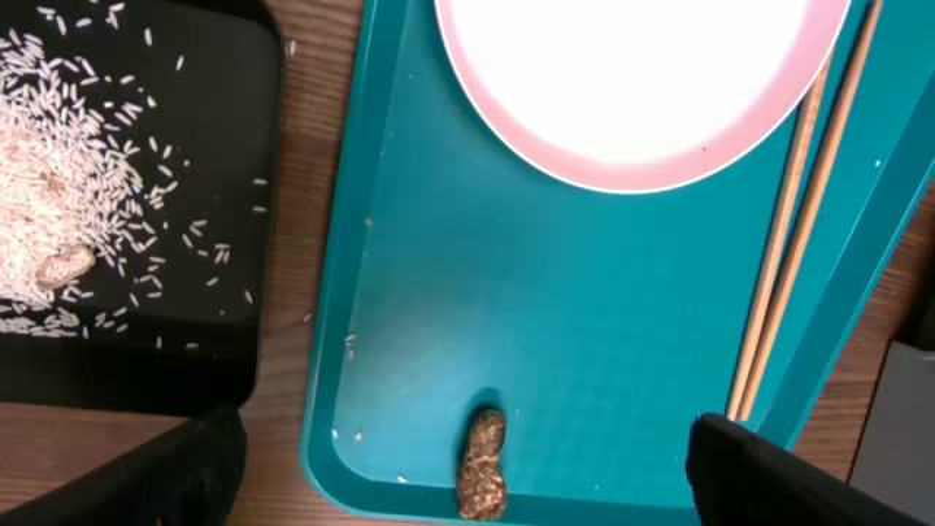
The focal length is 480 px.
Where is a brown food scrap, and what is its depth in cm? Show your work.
Location: (482, 468)
Edge pixels: (459, 462), (500, 462)
Size in pixels = 500 - 459 = 41 px
Real size ≈ 2.3 cm
Depth = focal length · real size / size in pixels = 480 · 2.3 / 41 = 26.9 cm
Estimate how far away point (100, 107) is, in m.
0.21
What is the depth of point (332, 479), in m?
0.27
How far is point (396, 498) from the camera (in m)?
0.28
